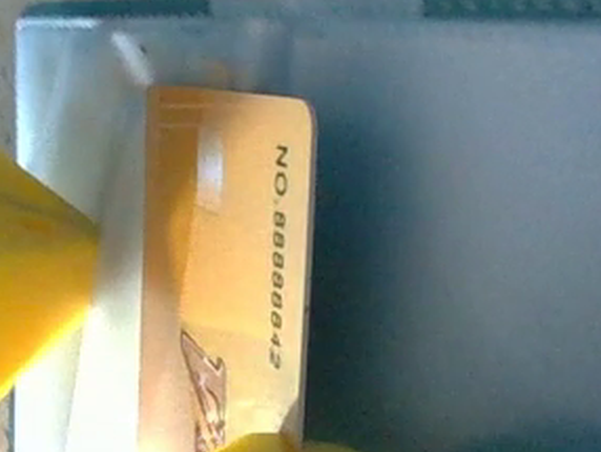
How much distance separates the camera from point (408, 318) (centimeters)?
11 cm
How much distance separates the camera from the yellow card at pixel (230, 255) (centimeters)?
10 cm
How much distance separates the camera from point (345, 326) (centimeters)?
12 cm
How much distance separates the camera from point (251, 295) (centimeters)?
10 cm
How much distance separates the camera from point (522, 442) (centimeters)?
10 cm
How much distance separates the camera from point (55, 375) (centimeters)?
15 cm
